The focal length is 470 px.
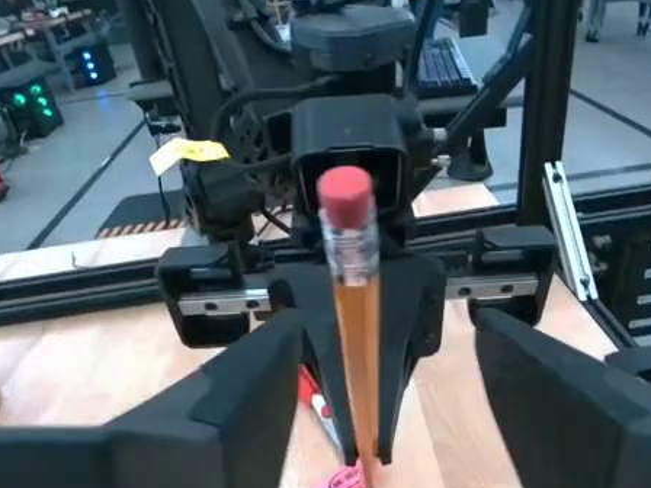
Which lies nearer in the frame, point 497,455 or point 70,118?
point 497,455

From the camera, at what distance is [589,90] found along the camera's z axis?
352.6cm

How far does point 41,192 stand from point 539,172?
3524 mm

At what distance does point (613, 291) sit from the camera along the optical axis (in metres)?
0.58

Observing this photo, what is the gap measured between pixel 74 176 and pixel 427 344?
3.77 m

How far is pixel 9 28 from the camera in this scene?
4.07m

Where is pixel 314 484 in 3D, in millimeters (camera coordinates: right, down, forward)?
(-8, 177, 343)

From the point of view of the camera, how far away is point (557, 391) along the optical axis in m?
0.07

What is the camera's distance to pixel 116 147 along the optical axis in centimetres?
382.7

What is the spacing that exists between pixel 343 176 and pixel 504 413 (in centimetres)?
5.6

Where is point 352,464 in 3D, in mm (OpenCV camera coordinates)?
(9, 76, 161)

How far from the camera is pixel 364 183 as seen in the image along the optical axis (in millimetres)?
93

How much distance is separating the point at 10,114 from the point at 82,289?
14.528 feet

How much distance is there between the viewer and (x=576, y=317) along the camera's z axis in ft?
1.46

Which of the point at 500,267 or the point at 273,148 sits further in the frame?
the point at 273,148

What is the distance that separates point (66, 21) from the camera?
14.782 ft

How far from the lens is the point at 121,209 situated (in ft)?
9.27

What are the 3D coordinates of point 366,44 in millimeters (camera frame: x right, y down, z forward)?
(20, -97, 229)

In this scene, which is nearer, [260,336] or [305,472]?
[260,336]

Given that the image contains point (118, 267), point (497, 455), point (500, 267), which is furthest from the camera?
point (118, 267)

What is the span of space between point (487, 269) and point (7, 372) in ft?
1.66

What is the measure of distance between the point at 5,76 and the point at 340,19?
4842 millimetres

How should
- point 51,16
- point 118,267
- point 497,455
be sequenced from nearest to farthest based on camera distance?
point 497,455 < point 118,267 < point 51,16
